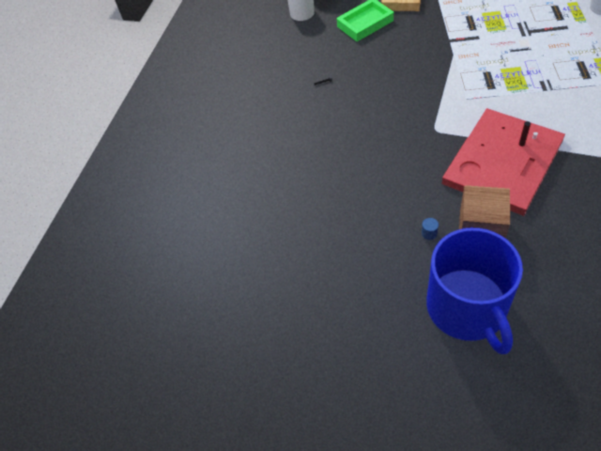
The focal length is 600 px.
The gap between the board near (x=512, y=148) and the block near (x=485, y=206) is 0.9 centimeters.
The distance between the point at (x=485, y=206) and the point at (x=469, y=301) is 15.0 centimeters.
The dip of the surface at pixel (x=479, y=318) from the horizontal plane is 90 degrees.
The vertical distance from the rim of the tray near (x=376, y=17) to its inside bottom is 1.0 centimeters.
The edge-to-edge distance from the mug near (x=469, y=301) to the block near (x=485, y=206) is 3.4 centimeters.
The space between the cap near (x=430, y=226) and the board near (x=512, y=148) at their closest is 6.7 centimeters.
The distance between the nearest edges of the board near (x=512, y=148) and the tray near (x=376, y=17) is 24.6 centimeters.
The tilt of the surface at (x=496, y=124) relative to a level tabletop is 0 degrees.
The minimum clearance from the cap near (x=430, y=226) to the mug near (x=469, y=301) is 4.9 centimeters.
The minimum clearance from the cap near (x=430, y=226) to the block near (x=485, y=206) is 2.6 centimeters.
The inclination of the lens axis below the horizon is 55 degrees.
